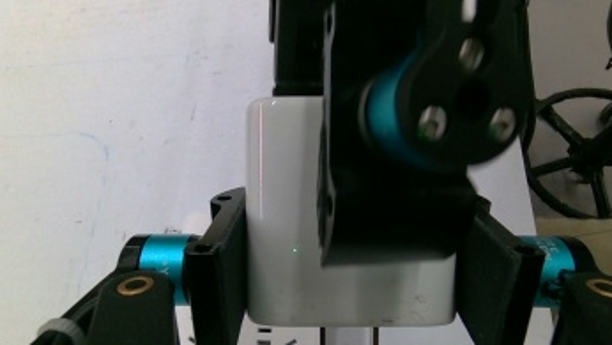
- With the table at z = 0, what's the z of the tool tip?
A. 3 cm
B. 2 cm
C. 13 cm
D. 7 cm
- C. 13 cm
